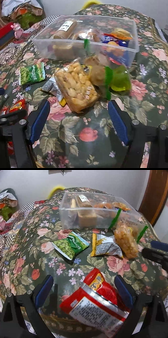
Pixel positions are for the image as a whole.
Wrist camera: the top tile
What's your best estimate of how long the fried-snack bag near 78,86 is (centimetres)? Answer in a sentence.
I'd guess 7.6 cm.
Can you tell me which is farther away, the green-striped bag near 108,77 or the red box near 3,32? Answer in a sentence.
That would be the red box.
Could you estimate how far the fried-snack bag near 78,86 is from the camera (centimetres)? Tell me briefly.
Depth: 16.0 cm.
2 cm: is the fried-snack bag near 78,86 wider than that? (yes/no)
Yes
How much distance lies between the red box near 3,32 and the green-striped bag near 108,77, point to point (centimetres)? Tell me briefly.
roughly 125.6 cm
